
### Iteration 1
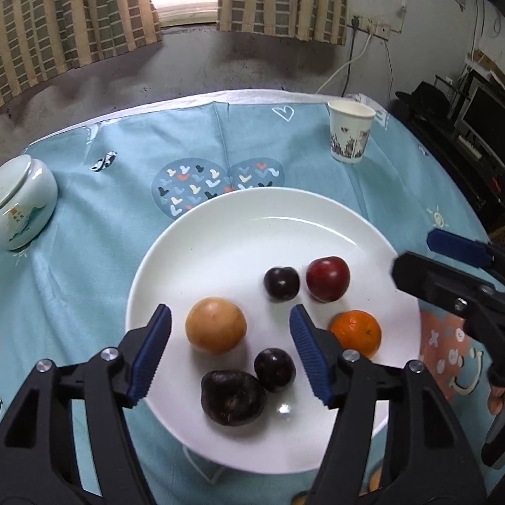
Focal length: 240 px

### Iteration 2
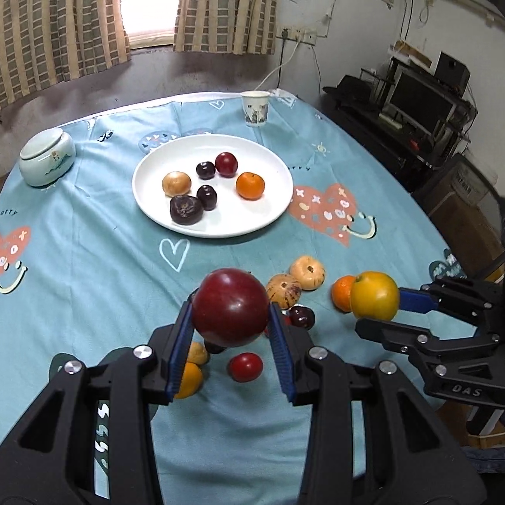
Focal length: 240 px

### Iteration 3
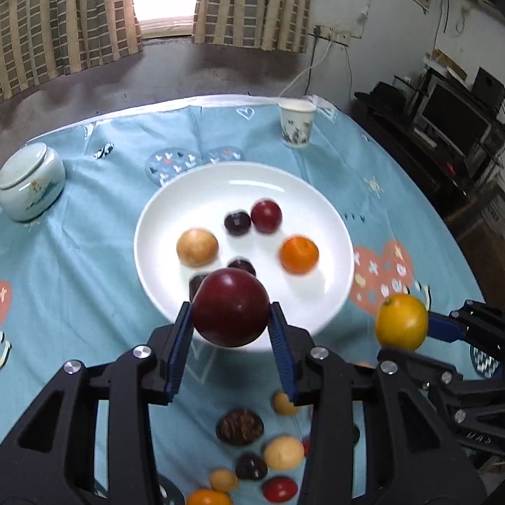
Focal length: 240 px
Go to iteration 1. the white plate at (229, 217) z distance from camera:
232 millimetres
